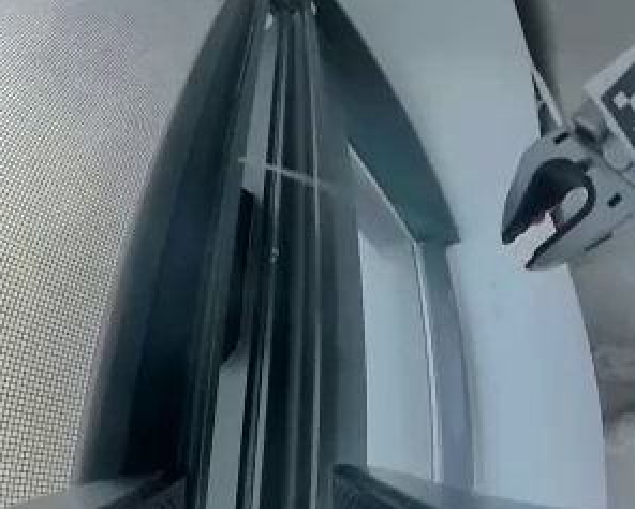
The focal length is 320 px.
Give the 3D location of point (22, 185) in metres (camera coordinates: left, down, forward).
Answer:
(0.147, -0.043, 0.126)

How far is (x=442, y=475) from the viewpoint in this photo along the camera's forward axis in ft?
1.972

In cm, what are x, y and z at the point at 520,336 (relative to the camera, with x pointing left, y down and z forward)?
(-50.7, 18.1, 74.5)

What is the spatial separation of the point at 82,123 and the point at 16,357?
147mm

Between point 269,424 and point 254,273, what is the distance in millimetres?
82

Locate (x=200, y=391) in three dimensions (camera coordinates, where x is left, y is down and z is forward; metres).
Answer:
(0.043, 0.051, 0.108)

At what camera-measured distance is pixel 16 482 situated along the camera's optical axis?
76 millimetres

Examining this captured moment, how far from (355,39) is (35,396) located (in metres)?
0.609

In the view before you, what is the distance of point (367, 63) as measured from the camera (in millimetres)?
544

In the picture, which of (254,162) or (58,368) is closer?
(58,368)

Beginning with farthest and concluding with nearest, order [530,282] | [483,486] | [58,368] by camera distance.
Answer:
[530,282]
[483,486]
[58,368]

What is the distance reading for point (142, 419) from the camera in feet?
0.303

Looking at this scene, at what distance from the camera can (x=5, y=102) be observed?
0.419ft

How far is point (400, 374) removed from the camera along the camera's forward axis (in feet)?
1.973

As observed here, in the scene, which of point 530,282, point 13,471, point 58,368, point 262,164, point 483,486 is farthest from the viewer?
point 530,282

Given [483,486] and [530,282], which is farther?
[530,282]

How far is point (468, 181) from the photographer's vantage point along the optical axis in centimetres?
78.7

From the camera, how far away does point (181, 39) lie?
28.5 centimetres

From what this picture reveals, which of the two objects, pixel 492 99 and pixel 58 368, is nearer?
pixel 58 368

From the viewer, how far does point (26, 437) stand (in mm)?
89

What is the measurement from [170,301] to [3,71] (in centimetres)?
18.0

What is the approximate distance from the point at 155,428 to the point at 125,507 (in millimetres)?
36

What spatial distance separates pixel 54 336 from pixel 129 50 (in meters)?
0.234
